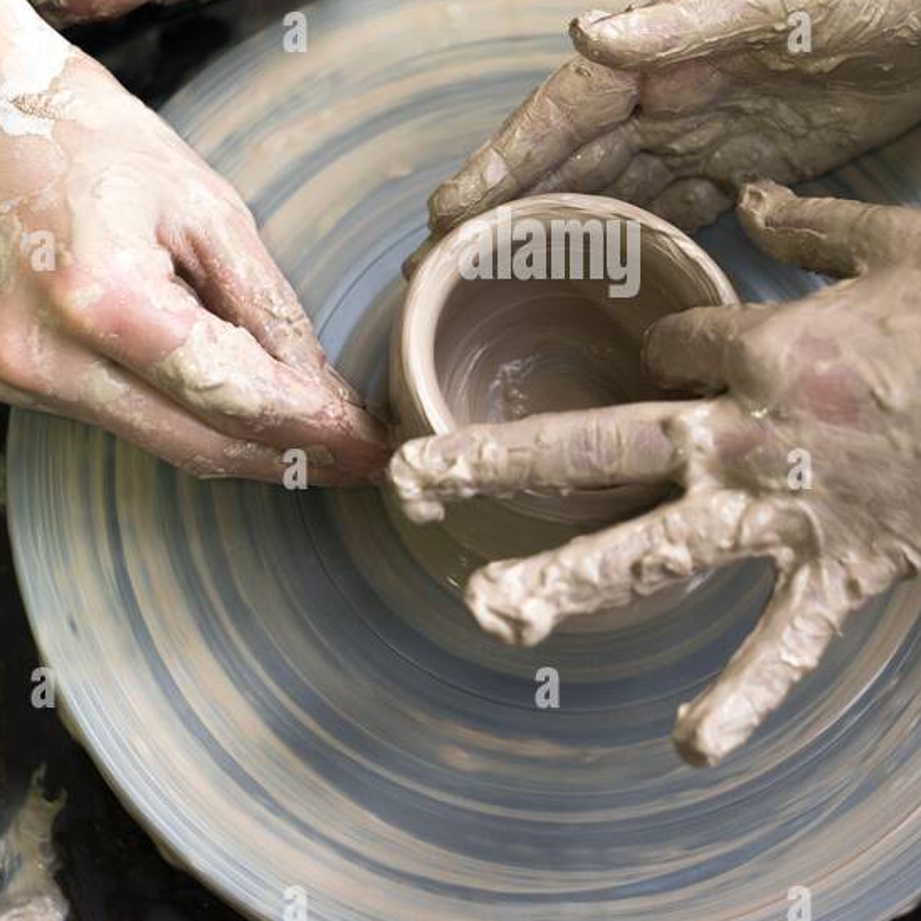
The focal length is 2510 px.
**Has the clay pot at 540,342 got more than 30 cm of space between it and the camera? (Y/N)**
Y.

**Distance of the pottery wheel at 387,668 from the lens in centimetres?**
68.3

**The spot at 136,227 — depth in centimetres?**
63.3

